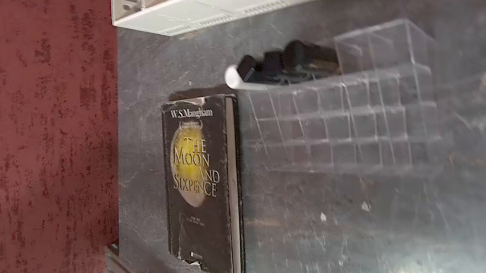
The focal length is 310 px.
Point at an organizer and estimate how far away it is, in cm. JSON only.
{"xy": [357, 123], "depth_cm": 28.9}
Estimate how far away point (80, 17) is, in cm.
61.0
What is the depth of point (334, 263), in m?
0.313
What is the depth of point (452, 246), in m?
0.244
